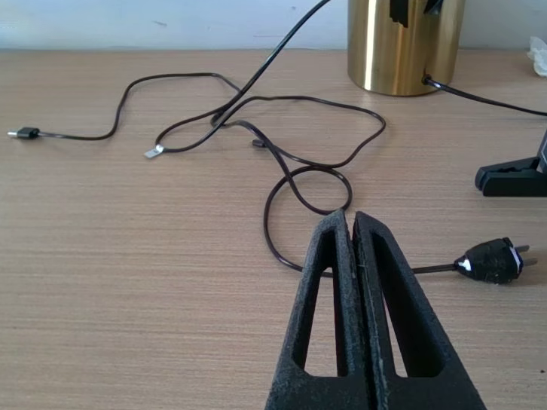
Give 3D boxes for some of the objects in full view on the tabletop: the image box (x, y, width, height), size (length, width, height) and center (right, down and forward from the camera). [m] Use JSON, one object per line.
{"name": "black power plug", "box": [454, 237, 83, 47], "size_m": [0.052, 0.023, 0.025], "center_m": [0.146, 0.041, 0.311]}

